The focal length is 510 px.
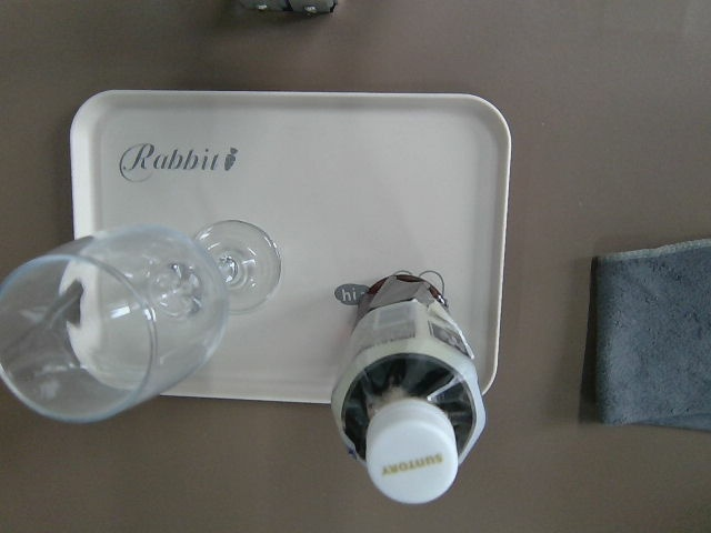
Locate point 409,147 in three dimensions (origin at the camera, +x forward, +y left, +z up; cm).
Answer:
(36.1, -3.7, 8.3)

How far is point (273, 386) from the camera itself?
0.388 metres

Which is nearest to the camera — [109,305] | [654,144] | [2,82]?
[109,305]

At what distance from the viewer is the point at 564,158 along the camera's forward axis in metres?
0.356

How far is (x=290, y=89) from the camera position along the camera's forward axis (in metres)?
0.362

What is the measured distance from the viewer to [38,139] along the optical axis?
38.0 centimetres

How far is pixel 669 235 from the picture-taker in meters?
0.357

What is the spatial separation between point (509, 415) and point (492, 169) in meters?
0.181

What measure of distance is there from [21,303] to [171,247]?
6.1 cm

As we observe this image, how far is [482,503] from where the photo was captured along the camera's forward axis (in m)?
0.390

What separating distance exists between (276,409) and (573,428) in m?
0.222

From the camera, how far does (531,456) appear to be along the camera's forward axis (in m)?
0.383

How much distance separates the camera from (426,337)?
205 millimetres

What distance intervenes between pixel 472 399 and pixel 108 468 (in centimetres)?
34.2

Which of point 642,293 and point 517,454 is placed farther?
point 517,454

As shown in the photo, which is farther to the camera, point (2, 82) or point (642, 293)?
point (2, 82)

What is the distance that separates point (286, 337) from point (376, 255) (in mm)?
91

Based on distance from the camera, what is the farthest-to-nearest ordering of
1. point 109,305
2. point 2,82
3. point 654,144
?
point 2,82 > point 654,144 > point 109,305

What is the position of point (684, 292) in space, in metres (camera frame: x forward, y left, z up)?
(0.353, -0.226, -0.019)

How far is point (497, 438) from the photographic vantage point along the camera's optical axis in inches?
15.08

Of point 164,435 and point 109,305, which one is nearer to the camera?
point 109,305

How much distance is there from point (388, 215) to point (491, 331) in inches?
4.41

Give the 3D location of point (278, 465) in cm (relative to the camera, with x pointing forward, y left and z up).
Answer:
(39.8, 6.1, -15.6)
